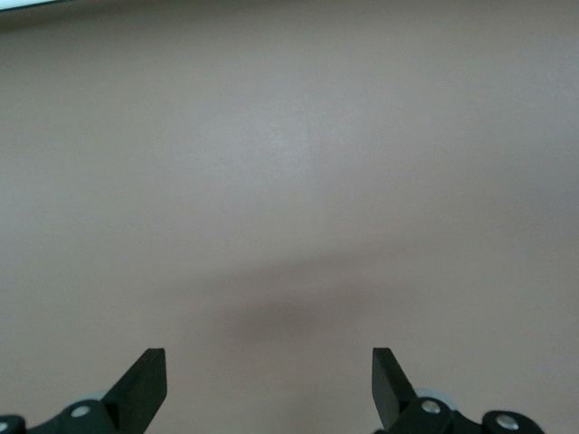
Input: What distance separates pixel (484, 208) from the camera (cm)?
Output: 59.0cm
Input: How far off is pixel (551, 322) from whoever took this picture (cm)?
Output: 60.5cm
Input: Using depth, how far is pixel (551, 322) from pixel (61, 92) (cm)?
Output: 91.6cm
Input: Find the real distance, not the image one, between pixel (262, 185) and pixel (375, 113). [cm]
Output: 22.2cm
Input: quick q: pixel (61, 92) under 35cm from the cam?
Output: no
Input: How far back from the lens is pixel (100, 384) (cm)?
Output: 61.2cm
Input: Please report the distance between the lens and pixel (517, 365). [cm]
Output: 61.0cm
